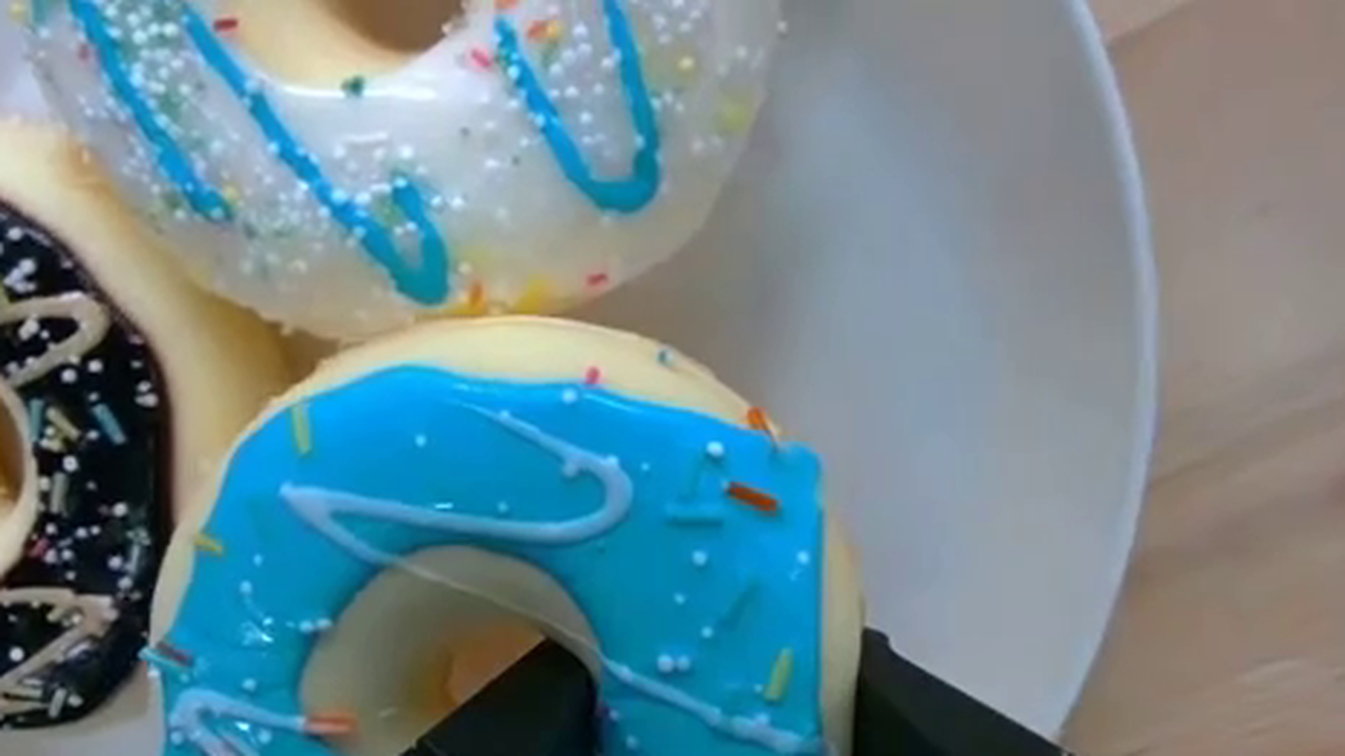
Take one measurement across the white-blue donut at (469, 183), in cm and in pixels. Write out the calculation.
Actual size ≈ 6.5 cm
Edges: (108, 164), (731, 164)
Size in the image = 731 - 108 = 623 px
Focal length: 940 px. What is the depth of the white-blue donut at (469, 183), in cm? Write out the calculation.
Depth = focal length · actual size / size in the image = 940 · 6.5 / 623 = 9.8 cm
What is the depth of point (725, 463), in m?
0.083
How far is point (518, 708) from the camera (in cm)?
8.3
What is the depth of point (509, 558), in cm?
8.7
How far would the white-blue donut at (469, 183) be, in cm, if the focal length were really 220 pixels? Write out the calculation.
Depth = focal length · actual size / size in the image = 220 · 6.5 / 623 = 2.3 cm
